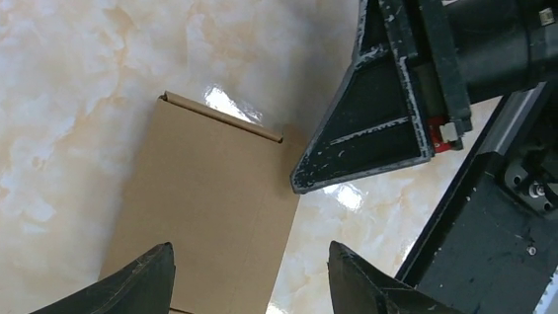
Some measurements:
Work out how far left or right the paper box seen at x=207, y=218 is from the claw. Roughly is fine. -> Looks like 3 centimeters left.
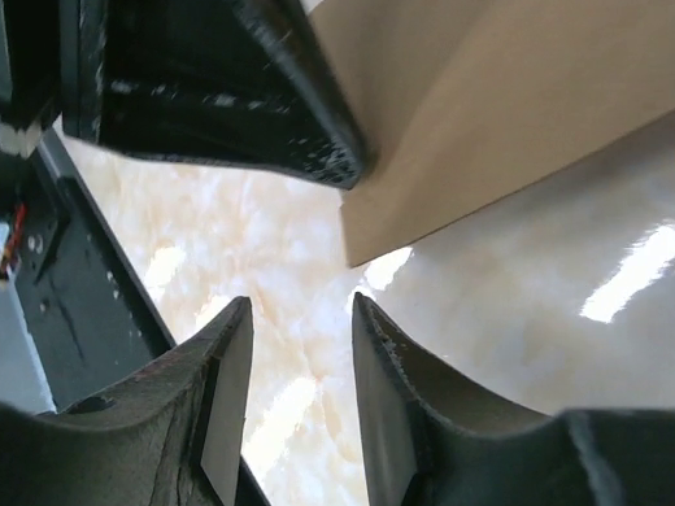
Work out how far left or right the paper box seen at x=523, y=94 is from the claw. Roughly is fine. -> Looks like 6 centimeters right.
